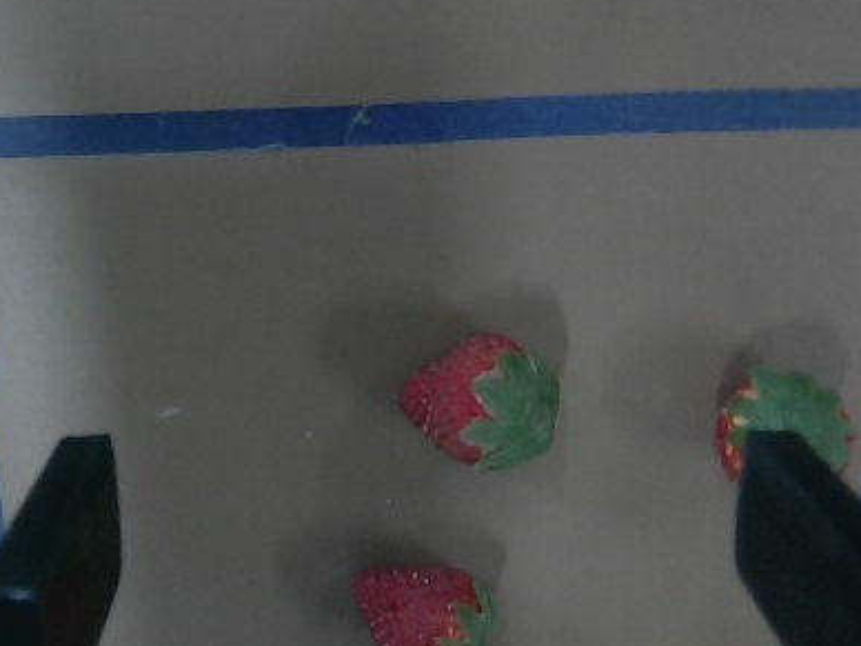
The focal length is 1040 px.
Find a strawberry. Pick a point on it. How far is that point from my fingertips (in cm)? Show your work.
Where the fingertips would meet: pixel (424, 463), depth ≈ 15.9 cm
Strawberry: pixel (429, 613), depth ≈ 25.7 cm
Ahead = object depth - fingertip depth = 25.7 - 15.9 = 9.8 cm
Right of the fingertips ≈ 0.8 cm
Down from the fingertips ≈ 6.1 cm
Total distance = sqrt(ahead^2 + right^2 + down^2) = sqrt(9.8^2 + 0.8^2 + 6.1^2) = 11.6 cm
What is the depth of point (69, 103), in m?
0.237
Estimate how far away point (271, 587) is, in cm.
28.0
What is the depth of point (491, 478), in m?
0.272
